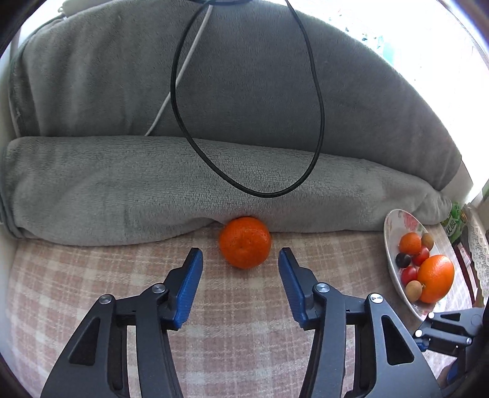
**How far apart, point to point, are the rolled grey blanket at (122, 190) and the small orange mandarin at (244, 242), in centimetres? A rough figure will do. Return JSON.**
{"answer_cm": 10}

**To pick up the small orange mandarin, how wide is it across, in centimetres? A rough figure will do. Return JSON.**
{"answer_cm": 4}

